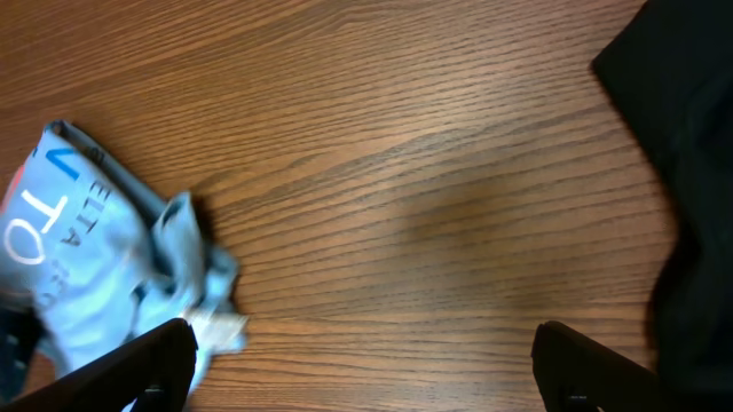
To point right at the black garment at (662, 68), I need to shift 0.161 meters to the right and 0.056 meters up.
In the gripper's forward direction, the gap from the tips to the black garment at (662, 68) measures 0.140 meters.
